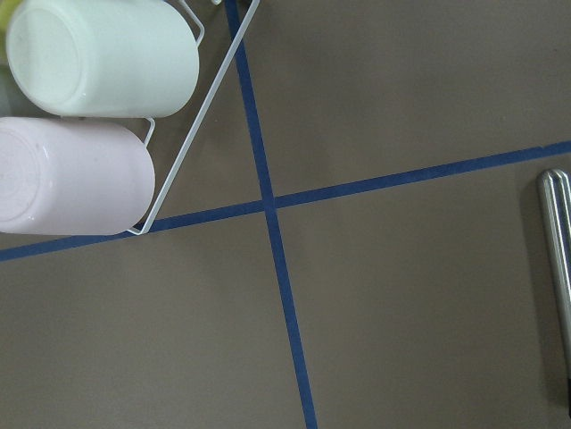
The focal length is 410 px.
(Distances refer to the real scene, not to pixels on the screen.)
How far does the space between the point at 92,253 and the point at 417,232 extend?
285 mm

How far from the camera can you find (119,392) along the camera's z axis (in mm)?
372

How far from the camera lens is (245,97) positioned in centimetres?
35.6

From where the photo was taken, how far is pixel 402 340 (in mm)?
359

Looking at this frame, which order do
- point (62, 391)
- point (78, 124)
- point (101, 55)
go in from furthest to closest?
point (62, 391)
point (78, 124)
point (101, 55)

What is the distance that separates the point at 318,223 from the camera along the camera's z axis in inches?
14.09

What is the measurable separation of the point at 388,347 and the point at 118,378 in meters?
0.241

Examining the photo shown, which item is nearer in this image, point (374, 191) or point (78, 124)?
point (78, 124)

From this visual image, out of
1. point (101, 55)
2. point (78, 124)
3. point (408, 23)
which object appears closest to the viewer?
point (101, 55)

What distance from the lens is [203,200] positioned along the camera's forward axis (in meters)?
0.361

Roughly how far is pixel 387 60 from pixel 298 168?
0.117 meters

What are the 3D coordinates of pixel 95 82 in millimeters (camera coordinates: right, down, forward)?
(-96, -68, 209)

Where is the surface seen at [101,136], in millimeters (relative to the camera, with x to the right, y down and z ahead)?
(-107, -47, 240)

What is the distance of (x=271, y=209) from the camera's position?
1.178ft

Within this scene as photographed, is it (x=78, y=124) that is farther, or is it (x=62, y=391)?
(x=62, y=391)

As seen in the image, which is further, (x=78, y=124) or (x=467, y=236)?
(x=467, y=236)

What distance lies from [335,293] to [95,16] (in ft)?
0.869

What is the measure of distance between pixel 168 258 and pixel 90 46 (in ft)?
0.658

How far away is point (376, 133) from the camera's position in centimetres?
35.3

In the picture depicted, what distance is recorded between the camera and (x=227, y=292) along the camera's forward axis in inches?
14.31

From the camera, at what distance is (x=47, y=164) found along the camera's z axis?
0.200m

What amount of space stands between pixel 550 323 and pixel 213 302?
0.289 metres

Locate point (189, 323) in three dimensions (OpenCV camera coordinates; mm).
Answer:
(-85, 93, 366)
